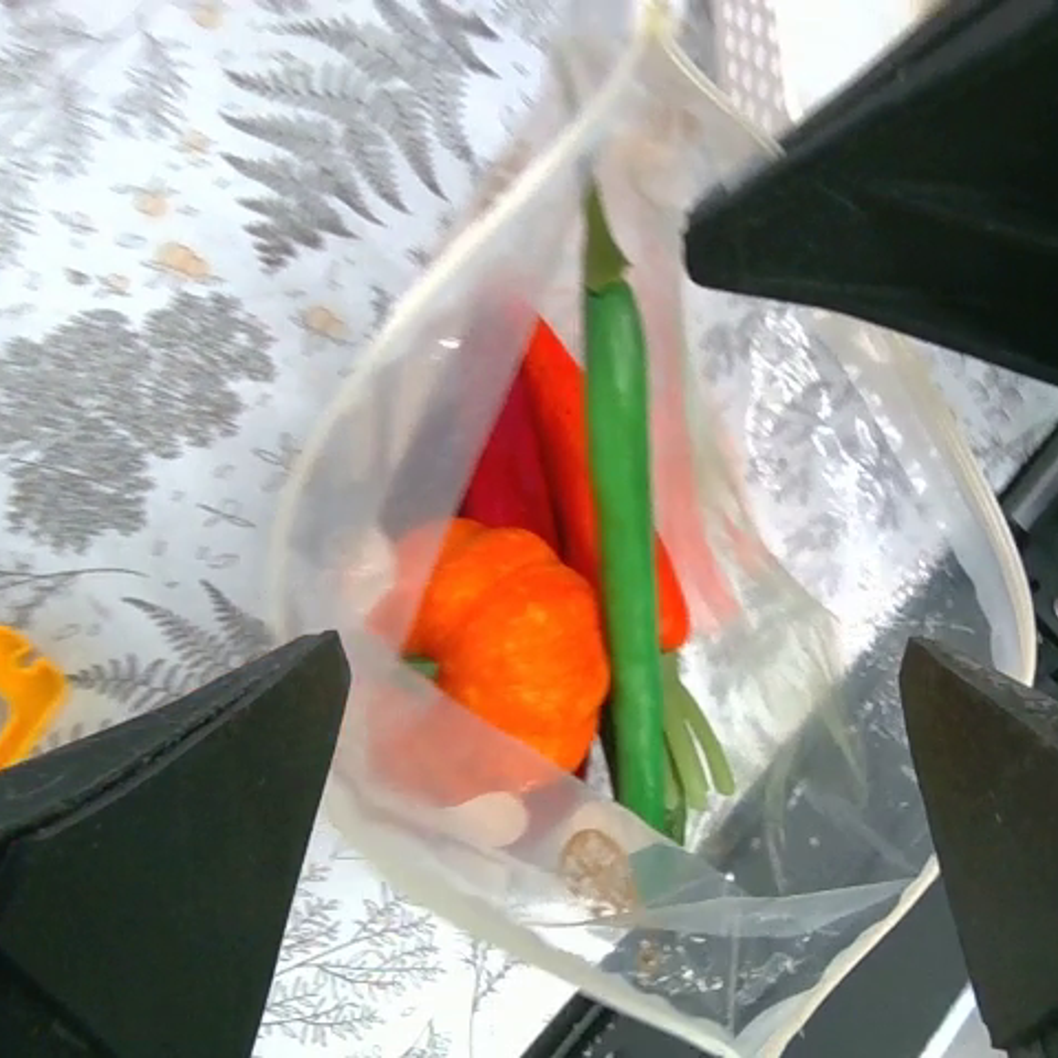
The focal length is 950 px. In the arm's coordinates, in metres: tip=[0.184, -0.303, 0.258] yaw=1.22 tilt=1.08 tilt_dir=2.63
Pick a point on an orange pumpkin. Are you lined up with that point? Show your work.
Orange pumpkin: pixel (514, 640)
Spot straight below the gripper: (514, 680)
Error right in the image ≈ 0.000 m
Error up in the image ≈ 0.009 m
Image right, in the arm's axes = (cos(yaw), sin(yaw)) = (cos(1.22), sin(1.22)) = (0.344, 0.939)
Image up, in the arm's axes = (-sin(yaw), cos(yaw)) = (-0.939, 0.344)
Move = error right · image right + error up · image up = 0.000 · (0.344, 0.939) + 0.009 · (-0.939, 0.344) = (-0.008, 0.003) m
Target = tip + move = (0.184, -0.303) + (-0.008, 0.003) = (0.176, -0.300) m
Distance to move = √((-0.008)² + 0.003²) = 0.009 m
Lined up (within 0.02 m)? 0.009 < 0.02, so yes
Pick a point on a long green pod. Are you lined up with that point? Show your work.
Long green pod: pixel (620, 441)
Spot straight below the gripper: (514, 680)
Error right in the image ≈ 0.020 m
Error up in the image ≈ 0.056 m
Image right, in the arm's axes = (cos(yaw), sin(yaw)) = (cos(1.22), sin(1.22)) = (0.344, 0.939)
Image up, in the arm's axes = (-sin(yaw), cos(yaw)) = (-0.939, 0.344)
Move = error right · image right + error up · image up = 0.020 · (0.344, 0.939) + 0.056 · (-0.939, 0.344) = (-0.046, 0.038) m
Target = tip + move = (0.184, -0.303) + (-0.046, 0.038) = (0.138, -0.265) m
Distance to move = √((-0.046)² + 0.038²) = 0.060 m
Lined up (within 0.02 m)? 0.060 ≥ 0.02, so no
